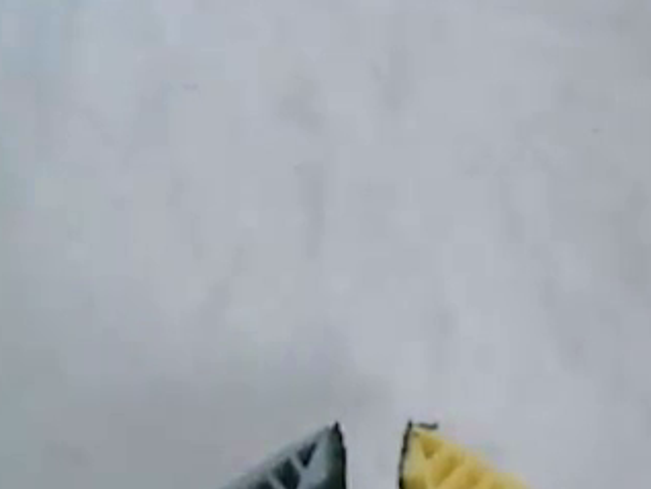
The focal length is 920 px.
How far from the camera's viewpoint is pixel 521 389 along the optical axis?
0.506 feet

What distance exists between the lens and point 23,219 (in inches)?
6.67

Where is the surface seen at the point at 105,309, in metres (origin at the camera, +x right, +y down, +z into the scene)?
(-0.038, 0.011, 0.163)

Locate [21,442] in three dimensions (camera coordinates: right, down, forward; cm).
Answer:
(-5.0, 3.3, 15.6)

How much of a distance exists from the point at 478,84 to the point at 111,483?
96 mm

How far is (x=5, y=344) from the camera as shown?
0.532 feet

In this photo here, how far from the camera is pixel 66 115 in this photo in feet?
0.577

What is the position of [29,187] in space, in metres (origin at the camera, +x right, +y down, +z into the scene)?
(-0.053, -0.010, 0.171)

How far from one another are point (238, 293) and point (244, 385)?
0.054 ft

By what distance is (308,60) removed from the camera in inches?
6.98

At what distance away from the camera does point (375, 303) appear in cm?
16.1

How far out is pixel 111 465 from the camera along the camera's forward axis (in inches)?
6.07

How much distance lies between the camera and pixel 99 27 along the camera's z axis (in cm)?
18.2

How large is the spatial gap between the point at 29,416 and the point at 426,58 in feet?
0.314

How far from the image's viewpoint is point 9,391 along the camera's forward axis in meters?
0.159

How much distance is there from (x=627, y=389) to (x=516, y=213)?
37mm

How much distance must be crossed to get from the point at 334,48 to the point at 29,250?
0.220ft

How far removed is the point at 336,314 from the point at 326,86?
0.044m
